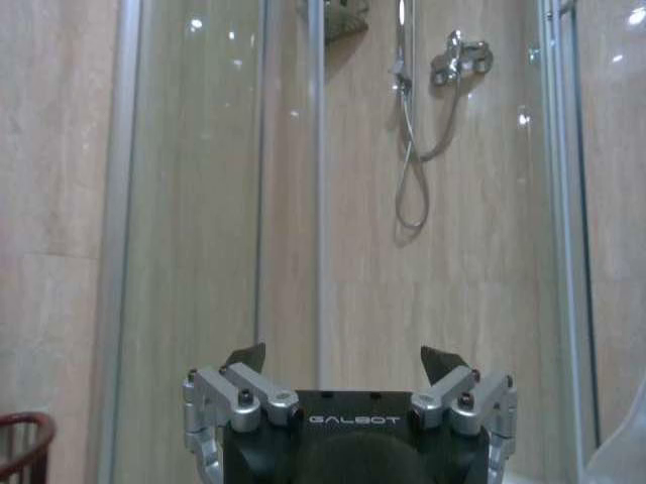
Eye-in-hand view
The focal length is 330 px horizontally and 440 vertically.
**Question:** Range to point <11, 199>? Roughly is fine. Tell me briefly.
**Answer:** Measured from the camera, point <11, 199> is 56 centimetres away.

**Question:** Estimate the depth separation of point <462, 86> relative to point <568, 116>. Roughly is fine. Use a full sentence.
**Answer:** Point <462, 86> is farther from the camera than point <568, 116> by 19 centimetres.

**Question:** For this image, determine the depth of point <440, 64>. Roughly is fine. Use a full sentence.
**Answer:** Relative to the camera, point <440, 64> sits at a depth of 125 centimetres.

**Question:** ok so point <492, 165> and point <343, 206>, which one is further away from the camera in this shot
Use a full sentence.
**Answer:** Between point <492, 165> and point <343, 206>, the more distant from the lens is point <343, 206>.

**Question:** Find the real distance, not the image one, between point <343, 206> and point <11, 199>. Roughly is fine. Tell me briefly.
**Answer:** Point <343, 206> and point <11, 199> sit about 102 centimetres from each other.

